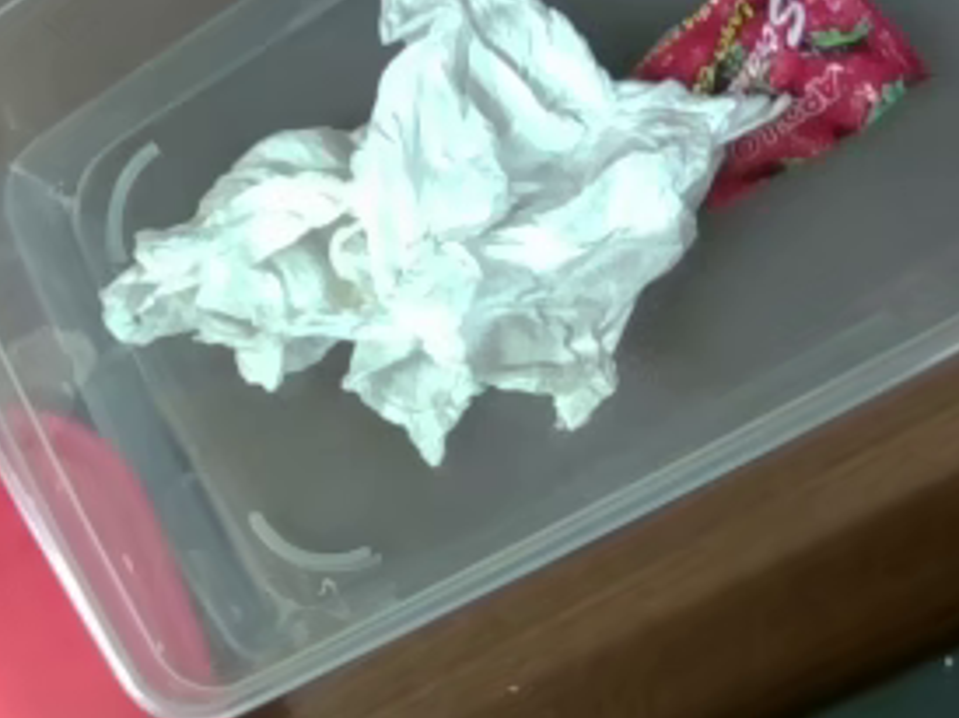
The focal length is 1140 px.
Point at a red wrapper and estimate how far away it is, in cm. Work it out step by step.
Position in the image: (792, 36)
Endpoints: (710, 1), (827, 145)
Size in pixels = sqrt((827 - 710)^2 + (145 - 1)^2) = 186 px
True size ≈ 5.1 cm
Depth = focal length * true size / size in pixels = 1140 * 5.1 / 186 = 31.3 cm
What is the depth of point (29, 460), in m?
0.26
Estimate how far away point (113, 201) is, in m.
0.36
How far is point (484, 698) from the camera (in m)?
0.34
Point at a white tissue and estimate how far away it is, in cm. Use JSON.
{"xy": [449, 239], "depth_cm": 30.5}
